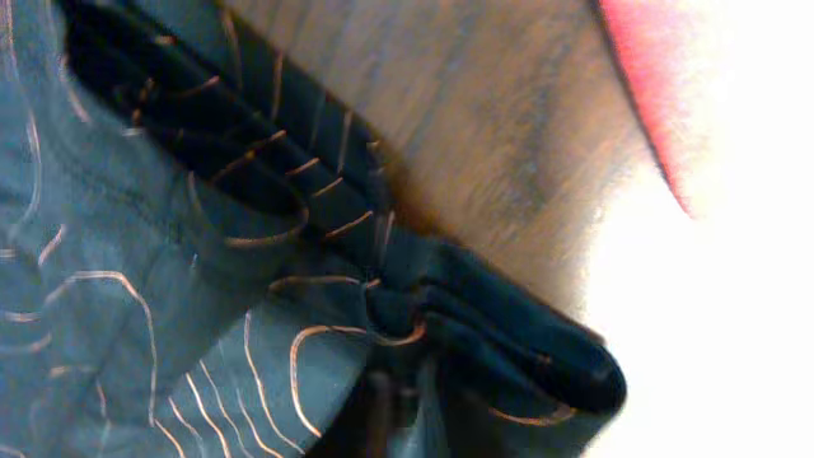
[INFO] the jersey @ (127,255) side relative to gripper (left/right): Left.
[INFO] Vertical direction from the gripper's centerline to the jersey @ (127,255) in wrist view: Up.
[INFO] the jersey @ (127,255) depth value: 8.5 cm.
